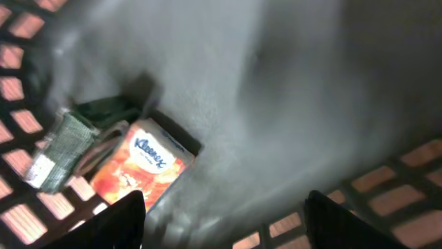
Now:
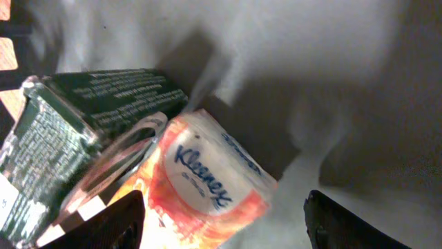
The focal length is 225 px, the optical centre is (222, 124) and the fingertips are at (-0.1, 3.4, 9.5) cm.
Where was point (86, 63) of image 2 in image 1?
[71, 92]
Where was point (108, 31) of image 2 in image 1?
[86, 73]
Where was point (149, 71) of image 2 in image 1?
[117, 98]
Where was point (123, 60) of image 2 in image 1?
[97, 91]
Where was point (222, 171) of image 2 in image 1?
[160, 149]
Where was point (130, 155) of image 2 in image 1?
[105, 149]
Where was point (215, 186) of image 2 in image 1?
[157, 157]
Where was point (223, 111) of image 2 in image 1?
[161, 117]
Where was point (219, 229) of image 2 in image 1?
[161, 181]
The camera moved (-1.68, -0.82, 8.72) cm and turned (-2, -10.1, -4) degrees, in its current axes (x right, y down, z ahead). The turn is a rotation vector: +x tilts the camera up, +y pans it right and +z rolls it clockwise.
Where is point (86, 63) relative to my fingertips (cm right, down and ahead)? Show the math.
In image 1: (71, 92)
Lens distortion: small
Without the rotation = (71, 92) rotated by (2, 10.1, 4) degrees = (125, 79)
Disparity in x = 125 - 86 = 39 px
Pixels from centre = 125 - 222 = -97 px
Depth = (focal length * move right - pixels from centre * move ahead) / disparity = (225 * (-1.68) - (-97) * 8.72) / 39 = (-378 - (-845.84)) / 39 = 467.84 / 39 = 12.0 cm
Right of the camera = (x - centre x) * depth / focal length = (86 - 222) * 12.0 / 225 = -7.3 cm
Down from the camera = (y - centre y) * depth / focal length = (63 - 124) * 12.0 / 225 = -3.3 cm
From the fingertips = (right, down, depth) - fingertips = (-7.3, -3.3, 12.0) - (-0.1, 3.4, 9.5) = (-7.2, -6.7, 2.5) cm
Between the fingers? no
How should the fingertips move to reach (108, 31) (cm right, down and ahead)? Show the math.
In image 1: (86, 73)
Lens distortion: small
Without the rotation = (86, 73) rotated by (2, 10.1, 4) degrees = (138, 62)
Disparity in y = 62 - 31 = 31 px
Pixels from centre = 62 - 124 = -62 px
Depth = (focal length * move down - pixels from centre * move ahead) / disparity = (225 * (-0.82) - (-62) * 8.72) / 31 = (-184.5 - (-540.64)) / 31 = 356.14 / 31 = 11.5 cm
Right of the camera = (x - centre x) * depth / focal length = (108 - 222) * 11.5 / 225 = -5.8 cm
Down from the camera = (y - centre y) * depth / focal length = (31 - 124) * 11.5 / 225 = -4.8 cm
From the fingertips = (right, down, depth) - fingertips = (-5.8, -4.8, 11.5) - (-0.1, 3.4, 9.5) = (-5.7, -8.2, 2.0) cm
Between the fingers? no
